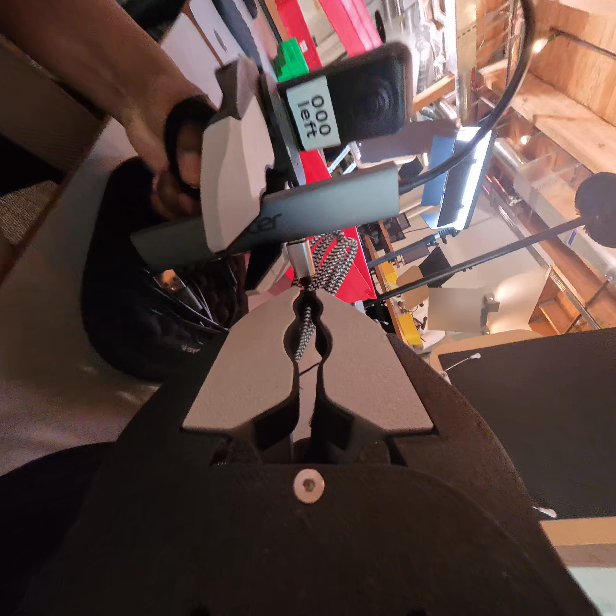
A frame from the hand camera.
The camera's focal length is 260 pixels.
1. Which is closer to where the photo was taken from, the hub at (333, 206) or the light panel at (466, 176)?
hub
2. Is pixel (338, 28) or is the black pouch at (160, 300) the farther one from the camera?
pixel (338, 28)
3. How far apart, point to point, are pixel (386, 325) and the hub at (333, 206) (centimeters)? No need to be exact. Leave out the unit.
200
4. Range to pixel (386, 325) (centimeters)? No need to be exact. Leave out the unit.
200
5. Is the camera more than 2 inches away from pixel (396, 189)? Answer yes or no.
Yes.
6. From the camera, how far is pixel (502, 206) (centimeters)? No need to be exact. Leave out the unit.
471
